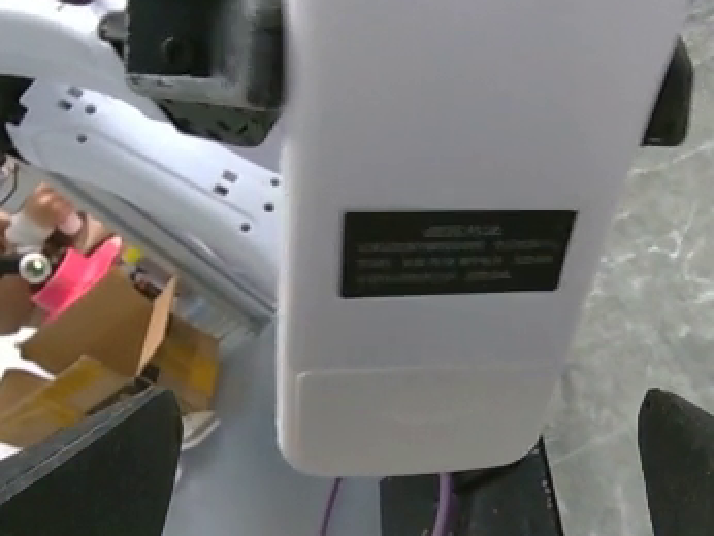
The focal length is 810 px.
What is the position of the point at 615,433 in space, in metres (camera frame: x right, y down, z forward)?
(0.144, 0.093, 0.437)

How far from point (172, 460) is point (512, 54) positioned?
9.2cm

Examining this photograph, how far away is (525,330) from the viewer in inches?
5.46

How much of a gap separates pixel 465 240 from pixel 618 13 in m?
0.040

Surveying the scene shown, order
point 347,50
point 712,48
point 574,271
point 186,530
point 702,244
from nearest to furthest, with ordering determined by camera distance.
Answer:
point 347,50, point 574,271, point 702,244, point 712,48, point 186,530

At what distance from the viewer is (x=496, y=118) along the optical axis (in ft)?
0.370

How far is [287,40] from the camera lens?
0.351 feet

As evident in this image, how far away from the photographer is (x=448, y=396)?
0.149 m

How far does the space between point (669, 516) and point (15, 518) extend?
0.313 feet

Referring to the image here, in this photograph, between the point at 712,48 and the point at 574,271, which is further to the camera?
the point at 712,48

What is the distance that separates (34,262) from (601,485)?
47.71 inches

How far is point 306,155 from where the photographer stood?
117 mm

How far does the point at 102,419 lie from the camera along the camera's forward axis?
12.7 cm

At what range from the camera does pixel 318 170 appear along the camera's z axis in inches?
4.64

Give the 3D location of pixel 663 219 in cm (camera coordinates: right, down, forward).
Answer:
(20.1, -3.2, 51.8)

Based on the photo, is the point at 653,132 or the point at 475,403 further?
the point at 475,403

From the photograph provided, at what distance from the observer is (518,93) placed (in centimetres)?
11.0

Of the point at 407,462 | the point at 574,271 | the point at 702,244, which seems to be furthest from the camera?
the point at 702,244

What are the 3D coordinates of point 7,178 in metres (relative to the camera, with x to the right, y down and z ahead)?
(-0.339, -0.087, 0.830)

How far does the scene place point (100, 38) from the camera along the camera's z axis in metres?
0.344

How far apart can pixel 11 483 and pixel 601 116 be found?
3.57 inches

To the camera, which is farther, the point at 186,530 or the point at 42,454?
the point at 186,530
